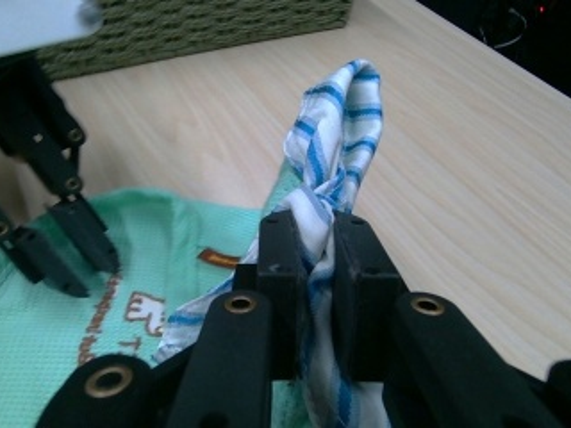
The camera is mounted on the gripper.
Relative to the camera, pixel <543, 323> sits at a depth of 22.2 cm.
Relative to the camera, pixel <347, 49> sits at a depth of 37.8 cm.
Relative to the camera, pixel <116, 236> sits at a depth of 21.5 cm.
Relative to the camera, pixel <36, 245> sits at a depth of 16.2 cm.
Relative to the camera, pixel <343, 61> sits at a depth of 36.3 cm.
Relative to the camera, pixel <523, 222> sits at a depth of 26.9 cm.
